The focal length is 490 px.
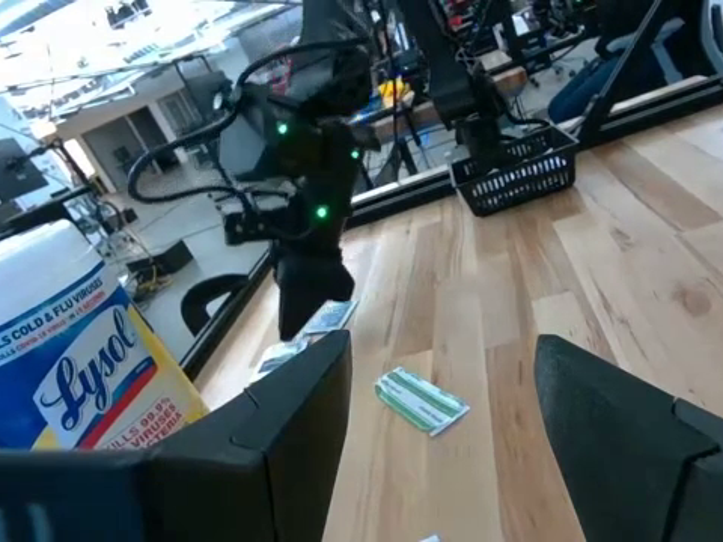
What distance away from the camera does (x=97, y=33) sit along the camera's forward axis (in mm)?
4430

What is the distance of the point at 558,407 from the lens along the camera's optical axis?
0.09 metres

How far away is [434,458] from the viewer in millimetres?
309

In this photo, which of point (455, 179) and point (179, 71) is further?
point (179, 71)

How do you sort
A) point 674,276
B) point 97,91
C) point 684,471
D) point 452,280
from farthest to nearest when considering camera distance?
point 97,91
point 452,280
point 674,276
point 684,471

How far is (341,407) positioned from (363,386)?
12.80 inches

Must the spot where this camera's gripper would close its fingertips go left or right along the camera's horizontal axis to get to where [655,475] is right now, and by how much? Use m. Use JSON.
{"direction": "right", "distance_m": 0.019}

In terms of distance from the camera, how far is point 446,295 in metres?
0.49

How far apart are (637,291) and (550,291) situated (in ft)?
0.24

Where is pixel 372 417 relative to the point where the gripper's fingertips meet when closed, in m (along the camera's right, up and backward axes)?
(-0.012, -0.092, -0.263)

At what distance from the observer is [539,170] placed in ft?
2.03

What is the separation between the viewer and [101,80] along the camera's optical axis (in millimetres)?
4514

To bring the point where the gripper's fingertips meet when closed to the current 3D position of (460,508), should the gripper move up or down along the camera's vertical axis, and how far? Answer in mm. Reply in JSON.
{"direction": "down", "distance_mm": 114}

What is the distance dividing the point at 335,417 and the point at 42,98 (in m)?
5.30

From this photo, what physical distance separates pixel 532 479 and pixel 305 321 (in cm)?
27.5

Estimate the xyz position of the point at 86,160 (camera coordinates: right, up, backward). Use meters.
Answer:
(-2.461, 0.997, -4.638)

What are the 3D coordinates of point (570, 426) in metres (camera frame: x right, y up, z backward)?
(0.039, -0.029, -0.086)

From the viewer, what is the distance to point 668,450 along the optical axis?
59 mm

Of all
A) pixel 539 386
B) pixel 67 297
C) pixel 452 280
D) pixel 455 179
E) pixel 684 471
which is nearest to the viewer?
pixel 684 471

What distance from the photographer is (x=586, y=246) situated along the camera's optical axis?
46.7 cm

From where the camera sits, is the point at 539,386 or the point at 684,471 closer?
the point at 684,471

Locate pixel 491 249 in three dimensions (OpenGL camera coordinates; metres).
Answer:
(0.149, 0.025, -0.546)

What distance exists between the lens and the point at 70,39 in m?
4.39

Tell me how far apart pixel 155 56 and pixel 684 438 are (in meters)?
5.25

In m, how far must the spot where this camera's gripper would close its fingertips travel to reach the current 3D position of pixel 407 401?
0.27

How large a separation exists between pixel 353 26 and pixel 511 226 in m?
0.28

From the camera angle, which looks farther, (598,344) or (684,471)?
(598,344)
